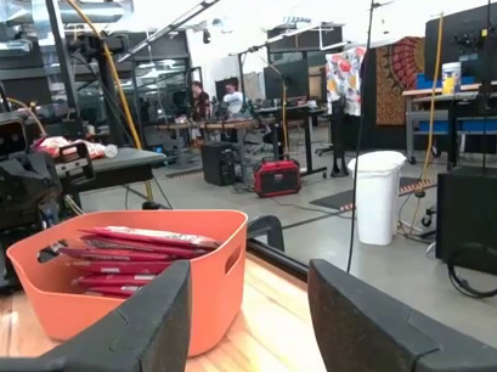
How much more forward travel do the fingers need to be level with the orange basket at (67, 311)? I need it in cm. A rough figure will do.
Estimated 27cm.
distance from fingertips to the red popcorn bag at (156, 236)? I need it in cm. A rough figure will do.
approx 38cm
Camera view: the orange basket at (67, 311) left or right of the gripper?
Left!
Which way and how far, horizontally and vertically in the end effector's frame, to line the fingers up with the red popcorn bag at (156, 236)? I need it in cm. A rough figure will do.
It's 9cm left and 15cm down in the gripper's frame.
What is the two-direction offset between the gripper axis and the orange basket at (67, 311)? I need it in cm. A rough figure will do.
To line the gripper up with the orange basket at (67, 311) in its own frame, it should move 18cm left and 21cm down.
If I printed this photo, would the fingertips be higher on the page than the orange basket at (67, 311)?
Yes.
